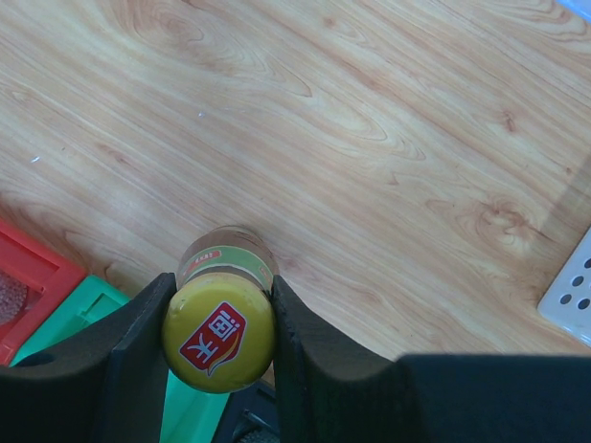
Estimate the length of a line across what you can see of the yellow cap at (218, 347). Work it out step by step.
Real size ≈ 3.3 cm
Opposite edges: (218, 273), (218, 392)
Size in pixels = 392 − 273 = 119 px
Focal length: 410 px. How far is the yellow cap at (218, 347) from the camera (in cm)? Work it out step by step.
Depth = focal length × real size / size in pixels = 410 × 3.3 / 119 = 11.4 cm
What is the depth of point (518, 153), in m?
0.298
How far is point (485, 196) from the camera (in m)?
0.300
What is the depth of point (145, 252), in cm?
30.3
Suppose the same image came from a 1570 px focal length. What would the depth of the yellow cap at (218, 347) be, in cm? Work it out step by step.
Depth = focal length × real size / size in pixels = 1570 × 3.3 / 119 = 43.5 cm
